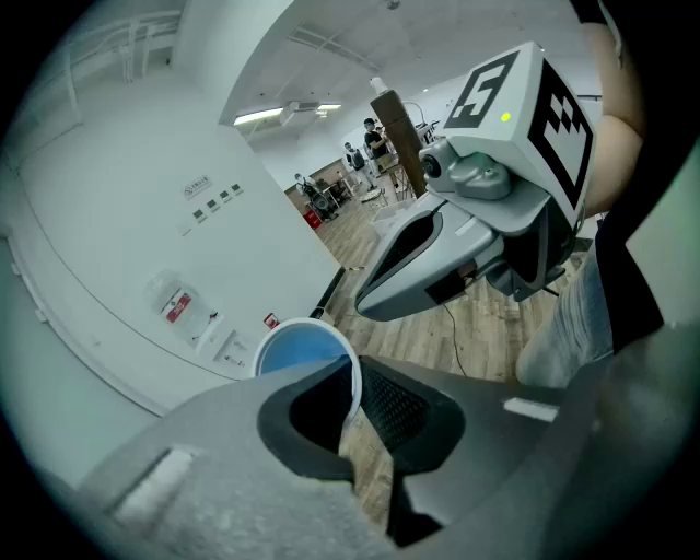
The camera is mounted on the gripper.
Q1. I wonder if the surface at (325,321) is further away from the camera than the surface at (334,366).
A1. yes

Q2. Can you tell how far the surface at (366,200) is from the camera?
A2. about 8 ft

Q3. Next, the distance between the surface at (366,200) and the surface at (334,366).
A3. about 9 ft

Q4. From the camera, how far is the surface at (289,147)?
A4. about 13 ft

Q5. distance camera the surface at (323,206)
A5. about 14 ft

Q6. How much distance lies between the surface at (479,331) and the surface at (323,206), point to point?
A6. about 15 ft

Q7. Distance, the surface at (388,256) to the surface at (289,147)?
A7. about 19 ft

